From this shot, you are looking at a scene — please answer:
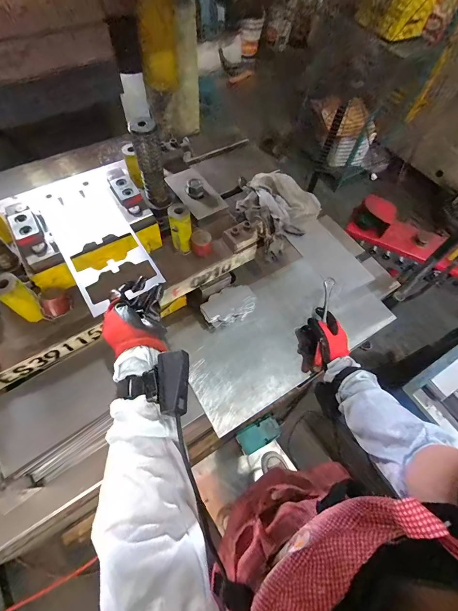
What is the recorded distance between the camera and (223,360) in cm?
65.0

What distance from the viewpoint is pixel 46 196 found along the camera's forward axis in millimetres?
547

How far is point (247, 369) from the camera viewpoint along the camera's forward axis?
636 mm

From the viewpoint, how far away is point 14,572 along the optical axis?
4.305 ft

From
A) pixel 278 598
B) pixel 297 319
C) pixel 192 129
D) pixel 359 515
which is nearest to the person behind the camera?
pixel 278 598

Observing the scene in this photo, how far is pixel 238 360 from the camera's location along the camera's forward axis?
64.5cm

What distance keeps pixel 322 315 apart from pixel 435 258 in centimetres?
76.7

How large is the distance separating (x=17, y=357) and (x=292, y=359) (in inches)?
20.55

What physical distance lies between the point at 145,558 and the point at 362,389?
0.395 metres

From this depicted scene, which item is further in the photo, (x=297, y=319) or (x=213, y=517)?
(x=213, y=517)

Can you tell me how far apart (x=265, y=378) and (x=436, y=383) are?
106.8 centimetres

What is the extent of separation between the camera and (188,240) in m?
0.577

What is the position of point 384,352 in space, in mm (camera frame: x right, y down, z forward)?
(956, 290, 1792)

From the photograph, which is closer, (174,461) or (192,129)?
(174,461)

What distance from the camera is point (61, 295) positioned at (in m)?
0.502

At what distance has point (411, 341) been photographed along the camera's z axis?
1.834 metres

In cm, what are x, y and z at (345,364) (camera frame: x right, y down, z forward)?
(22.3, 11.3, 55.7)

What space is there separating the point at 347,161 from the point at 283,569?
97.10 inches

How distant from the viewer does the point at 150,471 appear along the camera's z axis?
0.291 m

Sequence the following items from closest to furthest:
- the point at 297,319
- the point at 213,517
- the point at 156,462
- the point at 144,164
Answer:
the point at 156,462 → the point at 144,164 → the point at 297,319 → the point at 213,517

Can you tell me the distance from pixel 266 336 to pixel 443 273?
0.911m

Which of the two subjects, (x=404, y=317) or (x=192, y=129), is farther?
(x=404, y=317)

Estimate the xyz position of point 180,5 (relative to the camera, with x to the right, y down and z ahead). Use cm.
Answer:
(-11.7, -72.0, 70.0)
